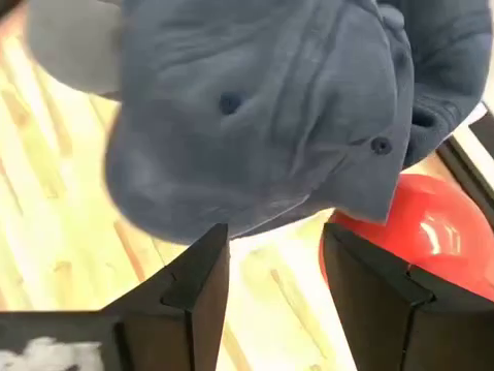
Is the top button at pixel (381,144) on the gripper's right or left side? Pretty sure it's right.
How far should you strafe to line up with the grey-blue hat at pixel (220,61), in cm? Should be 2.4 cm left.
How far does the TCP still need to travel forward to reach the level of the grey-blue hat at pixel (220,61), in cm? Roughly 5.9 cm ahead of the tips.
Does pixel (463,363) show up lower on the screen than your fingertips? Yes.
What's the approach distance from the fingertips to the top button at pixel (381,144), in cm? 4.7 cm along the approach axis.
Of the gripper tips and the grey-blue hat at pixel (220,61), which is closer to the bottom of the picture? The gripper tips are closer to the bottom edge than the grey-blue hat at pixel (220,61).
